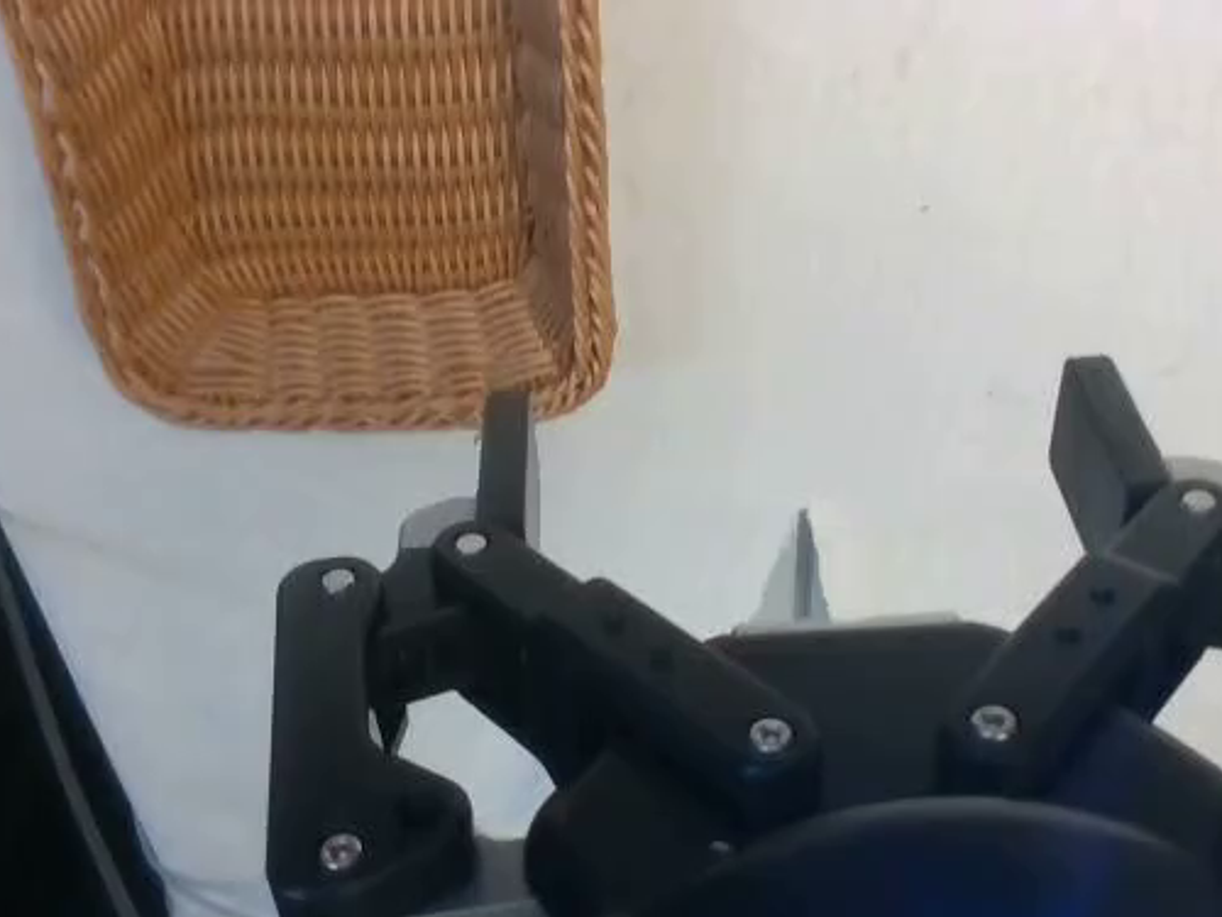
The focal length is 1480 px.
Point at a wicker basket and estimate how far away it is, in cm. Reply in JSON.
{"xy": [331, 206], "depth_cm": 57.2}
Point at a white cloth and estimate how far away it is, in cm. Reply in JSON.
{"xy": [895, 206], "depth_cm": 58.9}
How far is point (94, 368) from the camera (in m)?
0.638
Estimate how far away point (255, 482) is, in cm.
68.7
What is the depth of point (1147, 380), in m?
0.654
